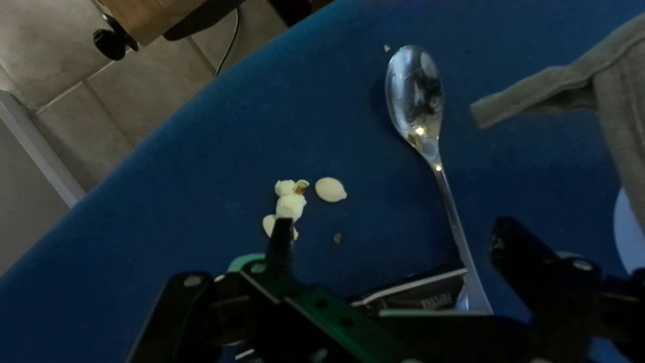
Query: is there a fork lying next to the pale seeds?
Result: no, there's no fork there
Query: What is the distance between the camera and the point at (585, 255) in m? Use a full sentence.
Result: Measured from the camera, the point at (585, 255) is 0.217 meters away.
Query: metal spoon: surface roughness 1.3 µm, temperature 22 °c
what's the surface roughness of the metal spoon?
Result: 1.3 µm
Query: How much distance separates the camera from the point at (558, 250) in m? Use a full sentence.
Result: The point at (558, 250) has a depth from the camera of 0.217 meters.
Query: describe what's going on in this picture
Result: a gripper with dark fingers is hovering over a dark blue surface that has a shiny metal spoon, a few pale seed-like pieces and a small white lumpy thing on it. a black packet is partly hidden near the gripper, and some grey fabric hangs in at the right. a tiled floor shows past the edge of the surface at the upper left.
